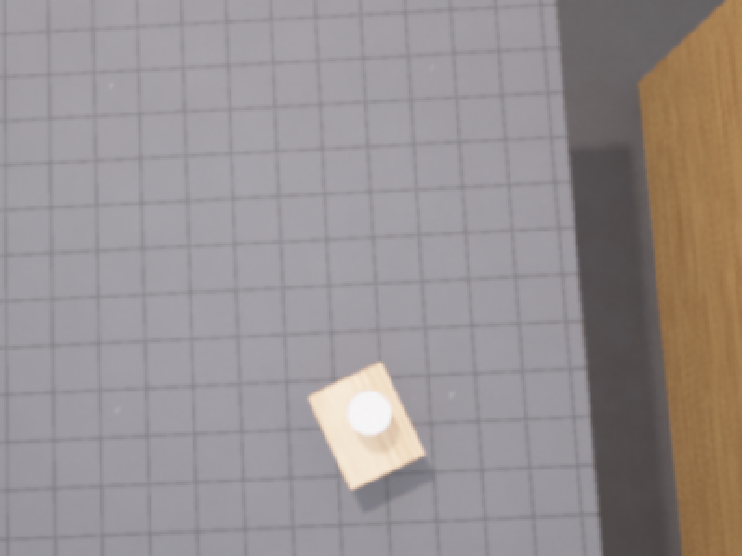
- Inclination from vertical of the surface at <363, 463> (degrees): 90
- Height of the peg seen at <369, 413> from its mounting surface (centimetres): 3.3
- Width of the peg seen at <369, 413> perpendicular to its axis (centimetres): 3.2
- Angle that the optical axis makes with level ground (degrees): 85
